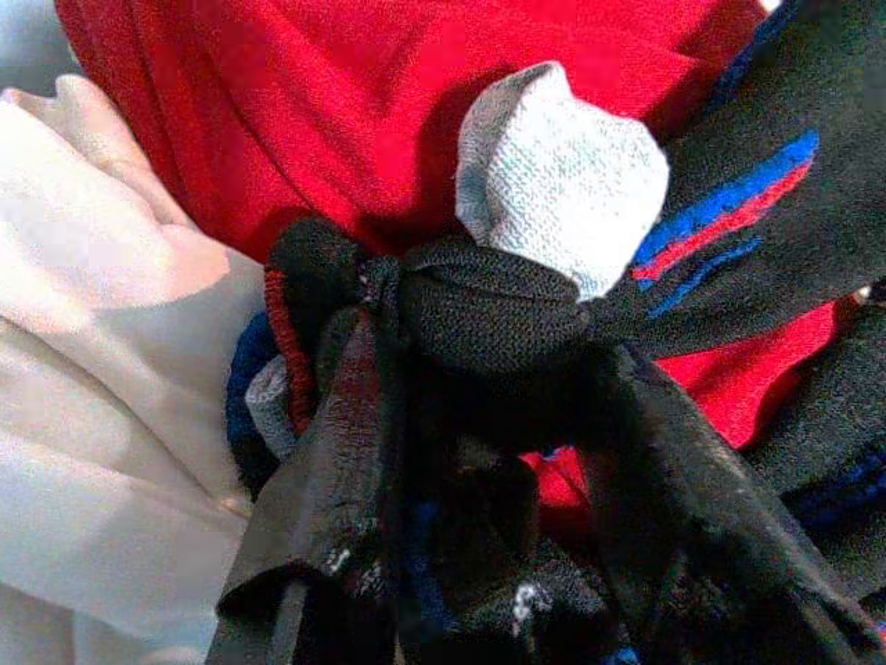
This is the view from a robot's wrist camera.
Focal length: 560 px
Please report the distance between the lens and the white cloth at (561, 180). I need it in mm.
I'd estimate 80 millimetres.
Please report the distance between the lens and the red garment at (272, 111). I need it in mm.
I'd estimate 104 millimetres.
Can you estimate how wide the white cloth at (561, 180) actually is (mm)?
Just about 33 millimetres.
